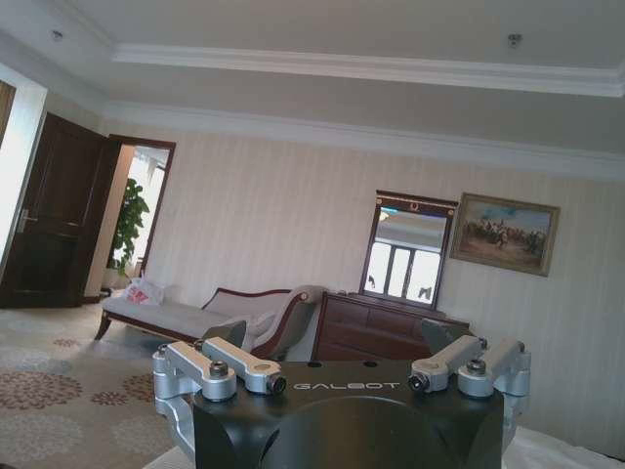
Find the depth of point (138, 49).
11.0 feet.
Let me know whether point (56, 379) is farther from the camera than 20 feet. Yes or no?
No.
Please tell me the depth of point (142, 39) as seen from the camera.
10.6 feet.
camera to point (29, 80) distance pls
12.3 feet.
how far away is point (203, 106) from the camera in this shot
13.7 feet.
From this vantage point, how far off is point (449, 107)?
10.1 feet.
